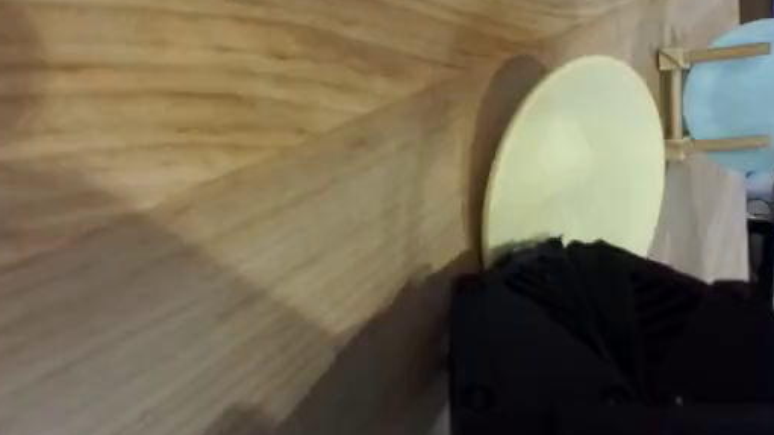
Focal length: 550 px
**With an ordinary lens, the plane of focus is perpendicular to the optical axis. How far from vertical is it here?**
39 deg

